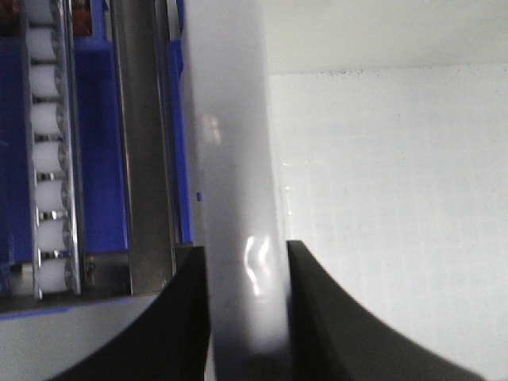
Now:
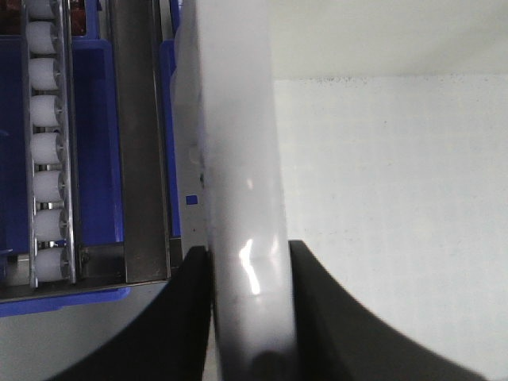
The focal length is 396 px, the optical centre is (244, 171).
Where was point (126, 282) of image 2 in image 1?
[131, 293]
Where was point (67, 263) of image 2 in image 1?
[71, 274]
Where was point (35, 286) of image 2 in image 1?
[39, 298]
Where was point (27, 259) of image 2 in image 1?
[31, 270]
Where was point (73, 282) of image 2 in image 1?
[78, 293]
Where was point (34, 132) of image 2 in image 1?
[36, 141]
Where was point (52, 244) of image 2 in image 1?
[57, 253]
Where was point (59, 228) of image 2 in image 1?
[63, 238]
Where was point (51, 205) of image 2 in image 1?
[54, 214]
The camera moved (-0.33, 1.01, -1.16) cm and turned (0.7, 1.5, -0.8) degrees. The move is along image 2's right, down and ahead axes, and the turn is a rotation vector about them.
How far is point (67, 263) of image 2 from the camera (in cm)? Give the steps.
Same point in image 1: (71, 274)
Lens distortion: small
With the camera's turn undone = (71, 274) rotated by (-0.7, -1.5, 0.8) degrees = (56, 278)
Parallax in y = 278 - 263 = 15 px
Pixels from centre = 278 - 171 = 107 px
Depth = (focal length × move down - pixels from centre × move ahead) / parallax = (396 × 1.01 - 107 × (-1.16)) / 15 = (399.96 - (-124.12)) / 15 = 524.08 / 15 = 34.9 cm
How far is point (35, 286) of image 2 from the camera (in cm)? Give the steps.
Same point in image 1: (39, 298)
Lens distortion: small
With the camera's turn undone = (39, 298) rotated by (-0.7, -1.5, 0.8) degrees = (23, 302)
Parallax in y = 302 - 286 = 16 px
Pixels from centre = 302 - 171 = 131 px
Depth = (focal length × move down - pixels from centre × move ahead) / parallax = (396 × 1.01 - 131 × (-1.16)) / 16 = (399.96 - (-151.96)) / 16 = 551.92 / 16 = 34.5 cm
